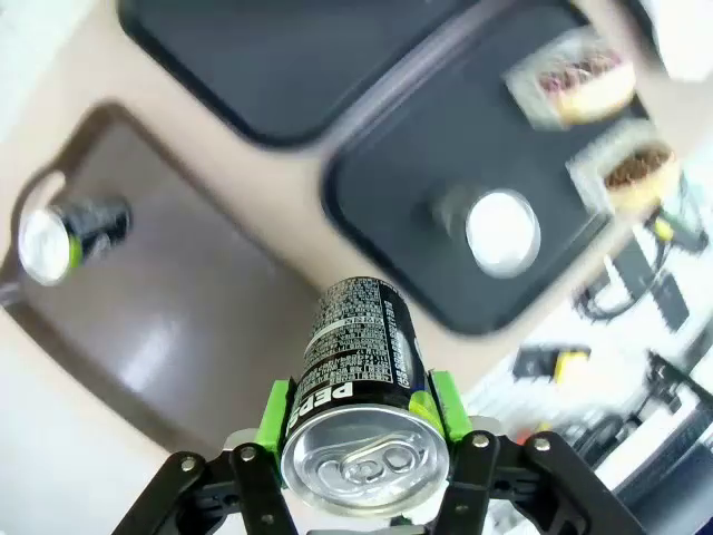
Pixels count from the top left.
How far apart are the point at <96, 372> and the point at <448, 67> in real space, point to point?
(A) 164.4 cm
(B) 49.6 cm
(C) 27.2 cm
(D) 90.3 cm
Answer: B
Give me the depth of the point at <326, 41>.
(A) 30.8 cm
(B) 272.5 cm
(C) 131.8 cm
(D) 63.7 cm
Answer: A
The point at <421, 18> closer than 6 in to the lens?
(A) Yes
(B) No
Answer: B
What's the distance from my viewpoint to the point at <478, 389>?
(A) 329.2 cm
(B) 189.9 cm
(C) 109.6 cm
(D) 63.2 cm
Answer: D
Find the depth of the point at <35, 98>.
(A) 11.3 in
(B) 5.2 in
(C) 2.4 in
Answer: A
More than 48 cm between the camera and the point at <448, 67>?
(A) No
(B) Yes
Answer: A
